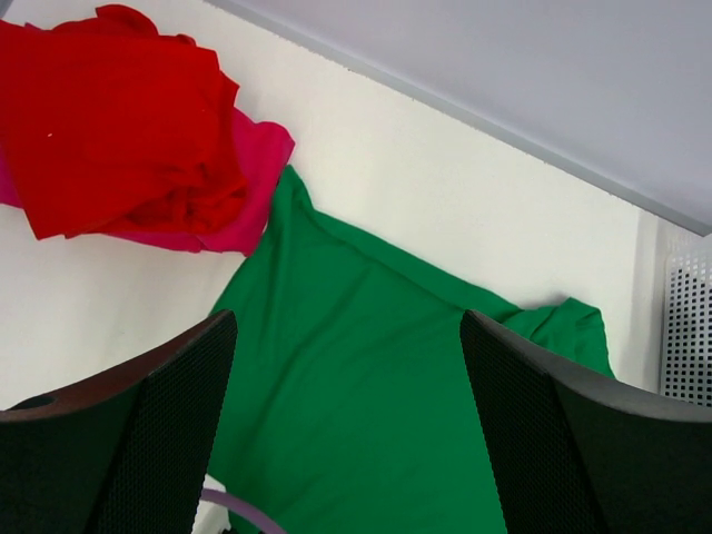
<question>Need depth of the red t-shirt seen at (110,122) from the camera.
[A] 25.7 cm
[B] 38.3 cm</question>
<answer>B</answer>
<question>Estimate depth: the surface at (625,129).
[A] 443.2 cm
[B] 225.2 cm
[C] 58.1 cm
[D] 114.4 cm</question>
<answer>C</answer>
<question>How far do you reckon the red t-shirt seen at (110,122) is from the surface at (307,52)?
[A] 28.7 cm
[B] 54.5 cm</question>
<answer>A</answer>
